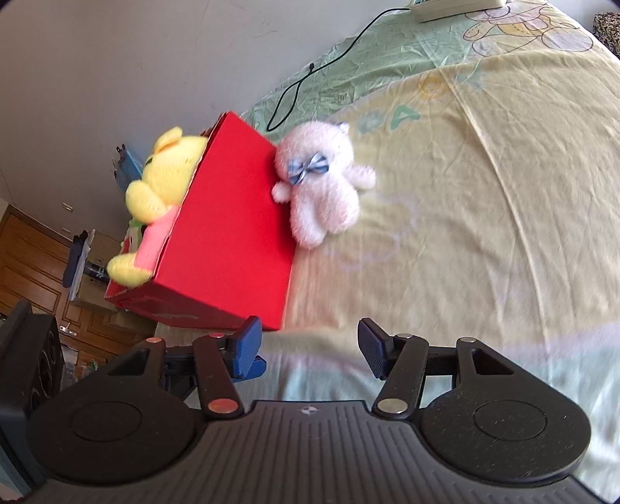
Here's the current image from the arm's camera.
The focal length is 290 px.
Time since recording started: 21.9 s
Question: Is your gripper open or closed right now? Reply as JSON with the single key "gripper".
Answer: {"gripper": "open"}

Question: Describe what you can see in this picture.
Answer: A fluffy pink plush toy lies on a pale patterned sheet beside a red box with a yellow plush toy in it, with a black gripper in the foreground and a wooden door in the background.

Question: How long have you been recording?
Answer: I have been recording for 21.9 seconds.

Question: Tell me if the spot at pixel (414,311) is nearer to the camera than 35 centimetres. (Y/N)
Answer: Y.

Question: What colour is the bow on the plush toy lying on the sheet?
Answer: Blue

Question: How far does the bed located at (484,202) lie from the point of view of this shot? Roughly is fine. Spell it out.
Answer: Eighteen centimetres.

